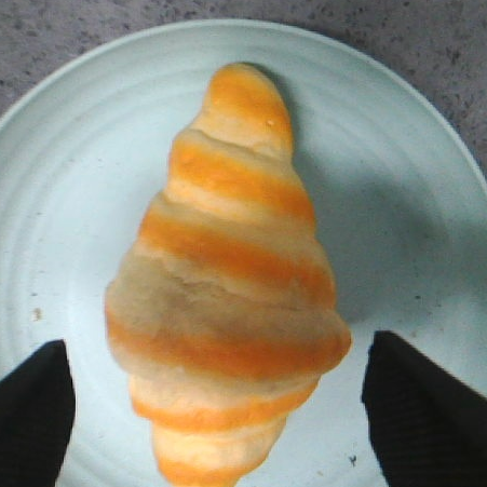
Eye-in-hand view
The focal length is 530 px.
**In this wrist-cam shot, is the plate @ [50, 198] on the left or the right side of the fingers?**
left

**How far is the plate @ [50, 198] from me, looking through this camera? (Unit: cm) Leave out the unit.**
20.3

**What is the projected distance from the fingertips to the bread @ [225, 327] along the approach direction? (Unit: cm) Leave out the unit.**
4.2

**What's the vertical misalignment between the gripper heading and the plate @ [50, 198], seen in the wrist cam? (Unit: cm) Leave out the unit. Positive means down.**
-1.2

